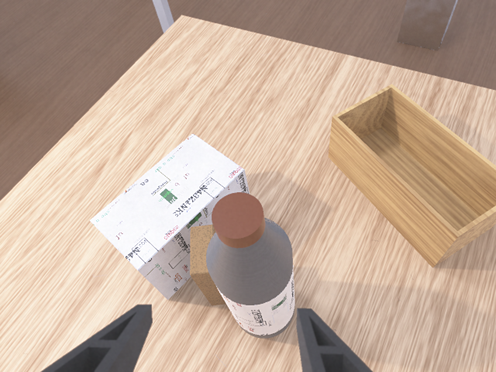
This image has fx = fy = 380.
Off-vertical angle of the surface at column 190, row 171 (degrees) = 90
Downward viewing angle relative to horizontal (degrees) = 56
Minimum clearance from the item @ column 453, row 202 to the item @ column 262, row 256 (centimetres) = 13
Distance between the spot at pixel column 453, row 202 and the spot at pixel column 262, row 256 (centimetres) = 27
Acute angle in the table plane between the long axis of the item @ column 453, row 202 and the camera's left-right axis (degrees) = 60
